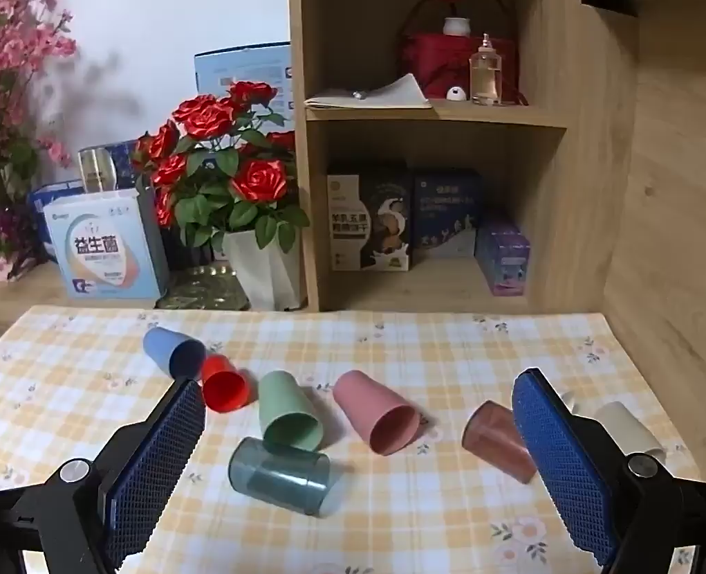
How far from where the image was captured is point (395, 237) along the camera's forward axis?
3.000ft

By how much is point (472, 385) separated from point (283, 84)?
0.70 metres

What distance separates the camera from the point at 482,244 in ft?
3.04

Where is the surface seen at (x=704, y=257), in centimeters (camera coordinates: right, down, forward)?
(46.3, -3.3, 42.2)

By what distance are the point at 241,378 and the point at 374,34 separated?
0.74m

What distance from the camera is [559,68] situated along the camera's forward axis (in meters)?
0.58

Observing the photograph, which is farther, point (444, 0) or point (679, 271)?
point (444, 0)

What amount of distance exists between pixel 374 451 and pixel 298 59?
536 mm

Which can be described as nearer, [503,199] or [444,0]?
[444,0]

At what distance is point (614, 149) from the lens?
58.8 centimetres

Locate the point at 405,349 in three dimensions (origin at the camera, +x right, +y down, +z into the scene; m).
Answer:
(0.083, 0.099, 0.674)

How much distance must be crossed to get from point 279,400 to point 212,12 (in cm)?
89.1

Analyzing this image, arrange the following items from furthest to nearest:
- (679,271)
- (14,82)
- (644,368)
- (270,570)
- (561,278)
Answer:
(14,82)
(561,278)
(644,368)
(679,271)
(270,570)

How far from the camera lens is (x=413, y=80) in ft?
2.40

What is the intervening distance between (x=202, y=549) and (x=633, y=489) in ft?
1.44

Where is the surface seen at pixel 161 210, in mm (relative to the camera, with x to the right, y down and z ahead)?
(-331, -129, 679)

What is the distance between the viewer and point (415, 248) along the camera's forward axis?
3.282 ft

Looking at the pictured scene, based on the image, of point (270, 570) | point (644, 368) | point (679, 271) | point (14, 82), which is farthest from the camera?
point (14, 82)

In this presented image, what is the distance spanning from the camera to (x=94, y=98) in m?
0.93

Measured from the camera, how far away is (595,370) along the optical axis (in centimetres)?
59.5

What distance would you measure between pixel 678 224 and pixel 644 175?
0.12m

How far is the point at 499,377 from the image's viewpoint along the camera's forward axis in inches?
23.79
